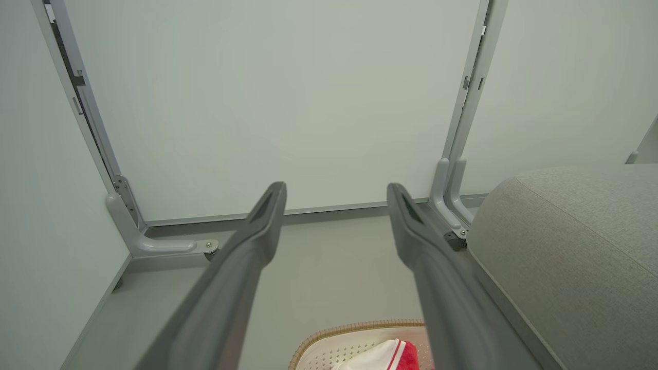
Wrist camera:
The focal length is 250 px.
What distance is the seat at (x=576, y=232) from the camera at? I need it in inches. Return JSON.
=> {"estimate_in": 16.1}
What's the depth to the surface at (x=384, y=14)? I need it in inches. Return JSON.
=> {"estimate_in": 23.6}
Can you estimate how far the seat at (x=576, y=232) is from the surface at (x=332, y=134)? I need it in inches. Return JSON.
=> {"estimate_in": 21.9}
